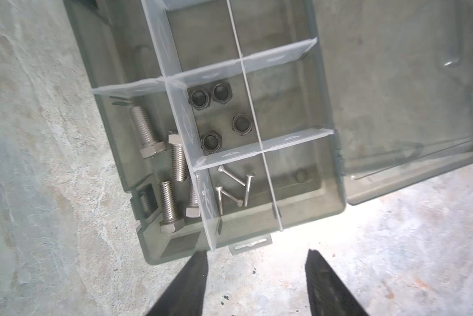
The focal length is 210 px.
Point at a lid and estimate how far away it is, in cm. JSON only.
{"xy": [401, 0], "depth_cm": 22.2}
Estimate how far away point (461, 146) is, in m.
0.248
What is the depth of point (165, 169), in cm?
22.9
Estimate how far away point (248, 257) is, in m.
0.249
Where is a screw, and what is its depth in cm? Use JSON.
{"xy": [249, 175], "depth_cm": 23.1}
